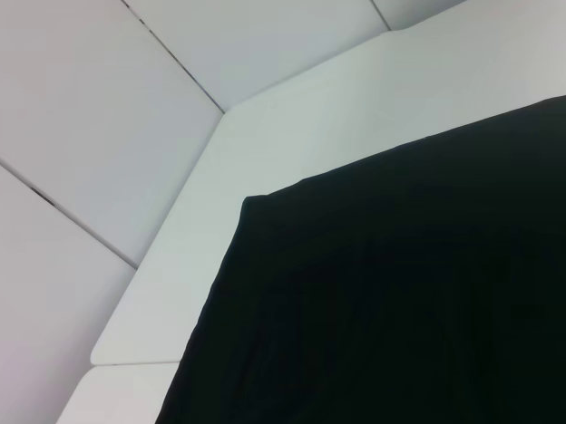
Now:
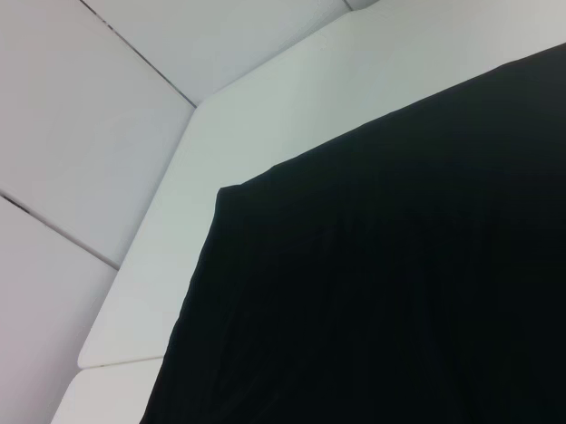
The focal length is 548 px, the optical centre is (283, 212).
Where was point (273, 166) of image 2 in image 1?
[302, 179]
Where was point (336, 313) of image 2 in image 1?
[363, 336]
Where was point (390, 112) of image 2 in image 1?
[426, 137]
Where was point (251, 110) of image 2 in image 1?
[281, 121]
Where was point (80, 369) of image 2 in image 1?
[92, 365]
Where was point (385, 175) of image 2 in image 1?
[419, 199]
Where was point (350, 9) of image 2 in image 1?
[388, 29]
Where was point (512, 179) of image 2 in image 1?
[554, 217]
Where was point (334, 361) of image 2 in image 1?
[358, 385]
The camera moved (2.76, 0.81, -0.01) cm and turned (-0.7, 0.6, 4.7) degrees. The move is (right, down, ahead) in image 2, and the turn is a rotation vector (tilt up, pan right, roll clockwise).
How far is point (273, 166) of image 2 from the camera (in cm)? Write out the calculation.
Same point in image 1: (302, 179)
Lens distortion: small
With the camera's turn undone = (302, 179) rotated by (0.7, -0.6, -4.7) degrees = (293, 171)
Parallax in x = 293 - 273 = 20 px
Pixels from centre = 293 - 283 = 10 px
Depth = (focal length · move right - pixels from centre · move ahead) / parallax = (548 · 2.76 - 10 · (-0.01)) / 20 = (1512.48 - (-0.1)) / 20 = 1512.58 / 20 = 75.6 cm
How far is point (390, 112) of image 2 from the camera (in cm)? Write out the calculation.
Same point in image 1: (426, 137)
Lens distortion: small
With the camera's turn undone = (426, 137) rotated by (0.7, -0.6, -4.7) degrees = (413, 119)
Parallax in x = 413 - 390 = 23 px
Pixels from centre = 413 - 283 = 130 px
Depth = (focal length · move right - pixels from centre · move ahead) / parallax = (548 · 2.76 - 130 · (-0.01)) / 23 = (1512.48 - (-1.3)) / 23 = 1513.78 / 23 = 65.8 cm
